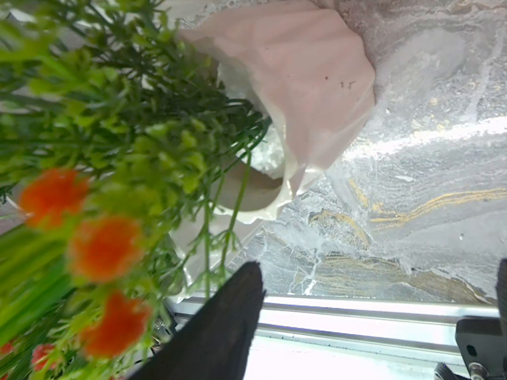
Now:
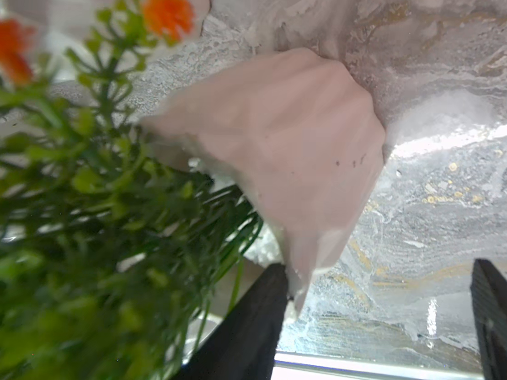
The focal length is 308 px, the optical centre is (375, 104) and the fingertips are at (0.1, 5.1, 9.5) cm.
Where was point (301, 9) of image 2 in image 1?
out of view
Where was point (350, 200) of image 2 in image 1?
[340, 113]
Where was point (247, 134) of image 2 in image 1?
[251, 45]
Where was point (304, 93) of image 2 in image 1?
[300, 24]
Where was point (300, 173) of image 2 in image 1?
[293, 77]
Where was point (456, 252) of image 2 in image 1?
[441, 183]
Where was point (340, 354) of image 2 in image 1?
[345, 294]
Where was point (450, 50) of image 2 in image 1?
out of view
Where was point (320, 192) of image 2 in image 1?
[309, 95]
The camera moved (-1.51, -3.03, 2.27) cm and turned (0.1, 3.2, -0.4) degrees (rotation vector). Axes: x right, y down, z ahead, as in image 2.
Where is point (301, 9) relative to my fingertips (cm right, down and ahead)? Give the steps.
Match in image 1: out of view, so can't triangulate
Estimated depth: about 15.0 cm
Right of the camera: about -3.6 cm
Down from the camera: about -4.3 cm
From the fingertips = (right, down, depth) - fingertips = (-3.6, -4.3, 15.0) - (0.1, 5.1, 9.5) = (-3.7, -9.4, 5.5) cm
Between the fingers? no
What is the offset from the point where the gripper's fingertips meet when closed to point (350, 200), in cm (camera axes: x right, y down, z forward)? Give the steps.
Match in image 1: (340, 113)
Lens distortion: small
Without the rotation = (340, 113) rotated by (-0.1, -3.2, 0.4) degrees = (322, 113)
Shift in y = 113 - 200 = -87 px
Pixels from centre = 113 - 104 = 9 px
Depth = (focal length * move down - pixels from centre * move ahead) / shift = (308 * (-3.03) - 9 * 2.27) / (-87) = (-933.24 - 20.43) / (-87) = -953.67 / (-87) = 11.0 cm
Right of the camera: about -0.9 cm
Down from the camera: about 3.2 cm
From the fingertips = (right, down, depth) - fingertips = (-0.9, 3.2, 11.0) - (0.1, 5.1, 9.5) = (-1.0, -1.9, 1.5) cm
Between the fingers? no
